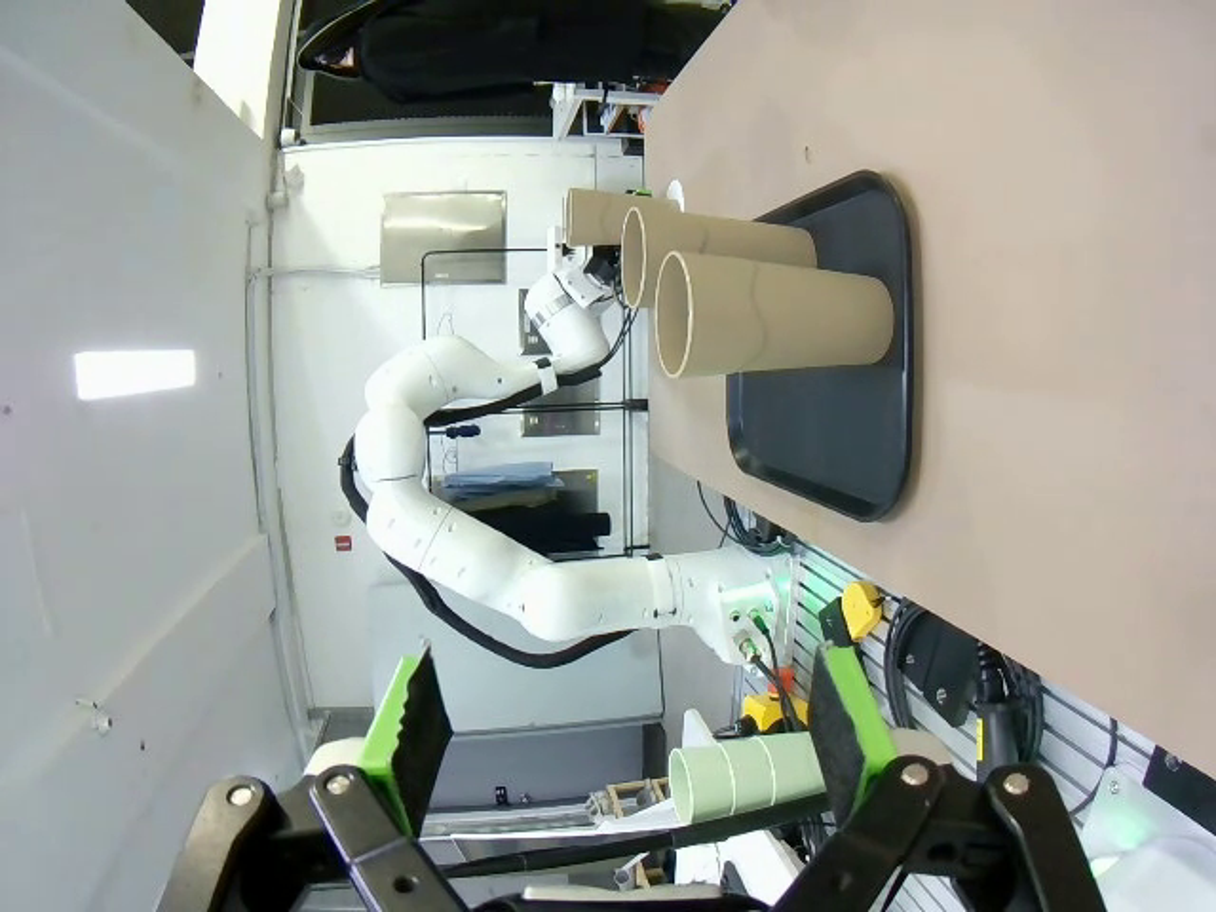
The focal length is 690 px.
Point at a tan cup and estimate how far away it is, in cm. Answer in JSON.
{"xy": [732, 314], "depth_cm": 42.4}
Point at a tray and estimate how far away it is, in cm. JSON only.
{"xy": [821, 432], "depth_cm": 57.6}
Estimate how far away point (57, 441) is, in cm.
177.0
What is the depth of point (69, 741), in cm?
163.3
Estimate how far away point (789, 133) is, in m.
0.586
